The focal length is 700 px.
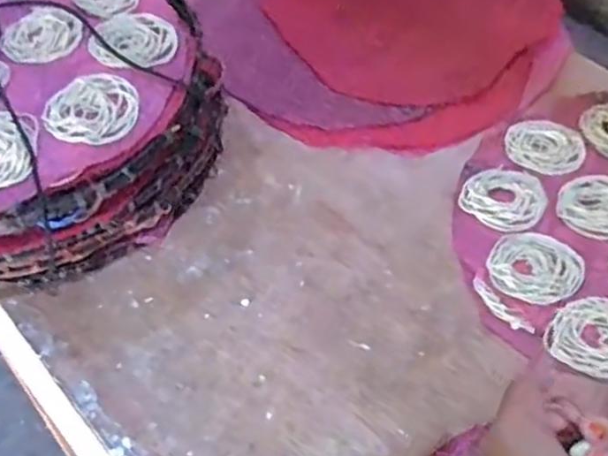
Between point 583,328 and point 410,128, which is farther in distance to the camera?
point 410,128

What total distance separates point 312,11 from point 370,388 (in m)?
0.495

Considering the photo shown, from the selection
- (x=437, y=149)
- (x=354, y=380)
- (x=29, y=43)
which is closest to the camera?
(x=354, y=380)

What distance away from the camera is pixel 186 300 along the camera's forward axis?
584mm

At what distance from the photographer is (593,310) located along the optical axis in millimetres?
571

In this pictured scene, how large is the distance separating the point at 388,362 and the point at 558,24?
50.4cm

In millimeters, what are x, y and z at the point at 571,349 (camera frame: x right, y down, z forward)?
(208, 98, 558)

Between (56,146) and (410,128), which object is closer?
(56,146)

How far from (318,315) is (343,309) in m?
0.022

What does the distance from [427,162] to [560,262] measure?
0.155 metres

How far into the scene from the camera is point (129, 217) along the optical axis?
56.2 cm

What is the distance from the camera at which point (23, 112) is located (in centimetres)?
55.0

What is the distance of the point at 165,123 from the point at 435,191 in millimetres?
256

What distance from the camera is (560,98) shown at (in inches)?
29.67

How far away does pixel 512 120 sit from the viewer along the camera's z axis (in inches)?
28.74

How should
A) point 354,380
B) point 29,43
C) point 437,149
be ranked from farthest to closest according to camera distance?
point 437,149 → point 29,43 → point 354,380

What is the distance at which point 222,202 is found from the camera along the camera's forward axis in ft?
2.142

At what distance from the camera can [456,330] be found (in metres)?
0.569

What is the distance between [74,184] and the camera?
51.8cm

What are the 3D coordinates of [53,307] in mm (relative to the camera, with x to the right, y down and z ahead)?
(-213, 69, 571)

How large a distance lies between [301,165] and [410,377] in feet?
0.806

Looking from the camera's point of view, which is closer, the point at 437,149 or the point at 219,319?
the point at 219,319

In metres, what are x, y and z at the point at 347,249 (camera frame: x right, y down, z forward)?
(0.037, 0.022, 0.625)
